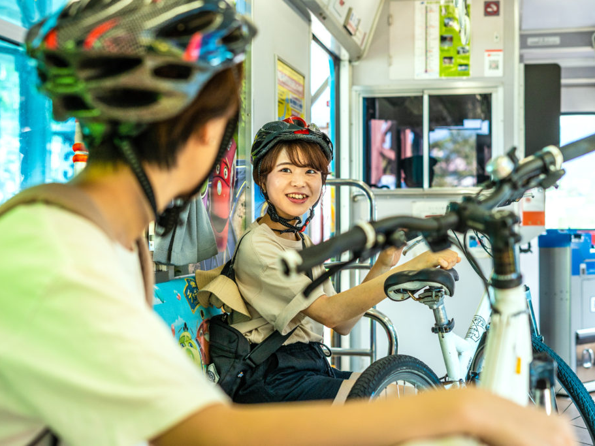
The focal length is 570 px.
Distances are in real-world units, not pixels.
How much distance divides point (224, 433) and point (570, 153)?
2.94 feet

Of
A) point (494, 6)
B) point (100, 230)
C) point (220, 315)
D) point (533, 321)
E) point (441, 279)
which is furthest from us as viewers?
point (494, 6)

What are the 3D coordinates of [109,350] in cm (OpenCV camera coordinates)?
(-18, 12, 56)

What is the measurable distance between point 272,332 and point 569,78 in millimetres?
5514

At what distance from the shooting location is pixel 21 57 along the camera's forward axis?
130 cm

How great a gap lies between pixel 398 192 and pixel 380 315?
7.36 ft

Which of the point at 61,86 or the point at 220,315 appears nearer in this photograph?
the point at 61,86

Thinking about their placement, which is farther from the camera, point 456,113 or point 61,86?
point 456,113

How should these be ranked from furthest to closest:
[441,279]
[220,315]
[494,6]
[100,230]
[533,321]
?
1. [494,6]
2. [533,321]
3. [220,315]
4. [441,279]
5. [100,230]

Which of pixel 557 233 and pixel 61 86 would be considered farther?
pixel 557 233

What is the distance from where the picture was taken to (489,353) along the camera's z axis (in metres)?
0.88

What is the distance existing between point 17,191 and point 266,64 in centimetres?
148

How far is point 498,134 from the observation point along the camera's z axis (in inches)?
164

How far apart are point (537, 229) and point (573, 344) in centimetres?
109

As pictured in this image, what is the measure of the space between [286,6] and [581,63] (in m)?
4.30

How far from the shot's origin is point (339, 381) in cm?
172

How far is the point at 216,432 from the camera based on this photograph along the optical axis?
1.88 feet

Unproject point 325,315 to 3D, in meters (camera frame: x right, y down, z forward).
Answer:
(0.08, 0.28, 1.70)

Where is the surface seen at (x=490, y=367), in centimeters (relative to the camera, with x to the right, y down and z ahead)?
(29, 22, 86)

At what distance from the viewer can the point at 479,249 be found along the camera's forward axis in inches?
163

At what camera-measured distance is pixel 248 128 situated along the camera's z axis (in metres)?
2.38

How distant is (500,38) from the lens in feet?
13.6

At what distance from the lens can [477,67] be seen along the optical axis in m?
4.15
